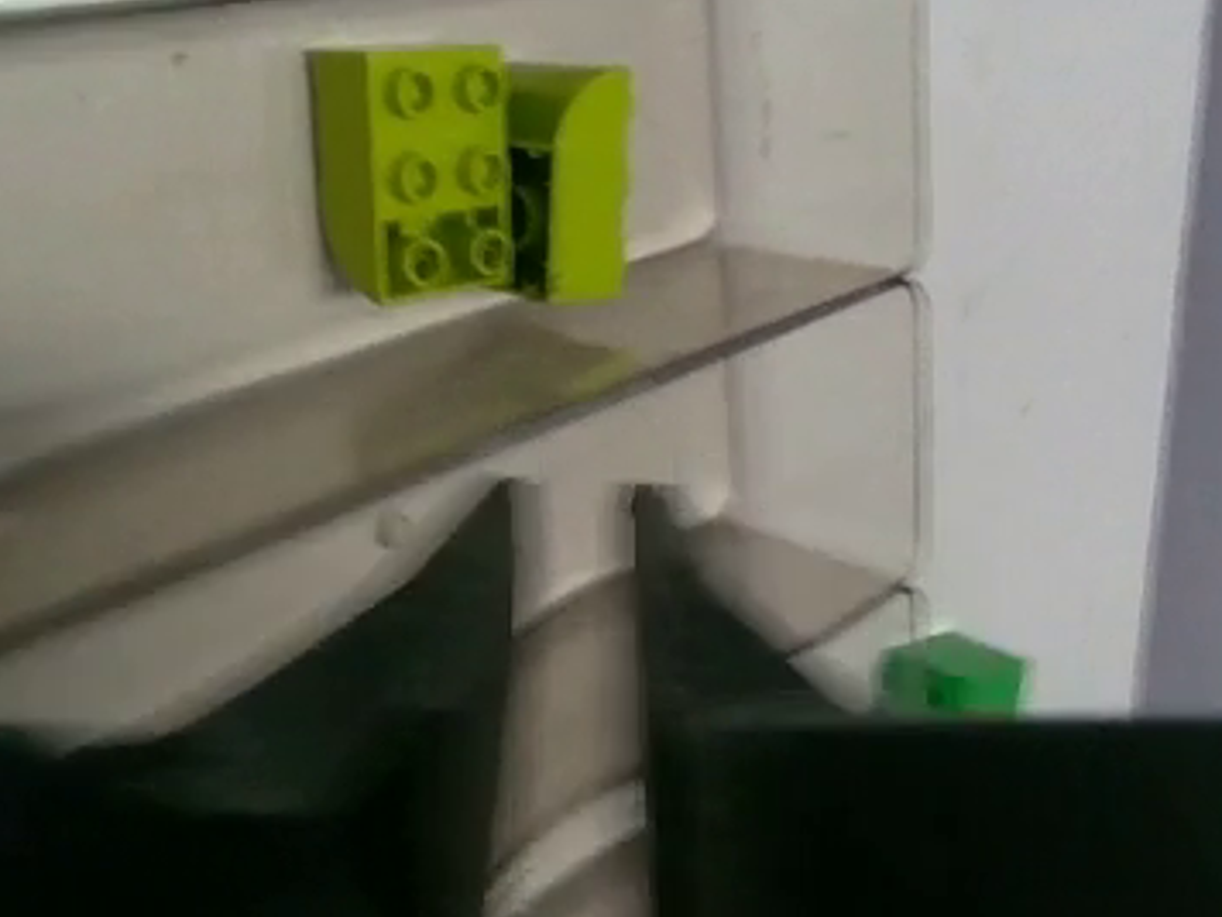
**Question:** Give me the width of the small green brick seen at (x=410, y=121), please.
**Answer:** 0.036 meters.

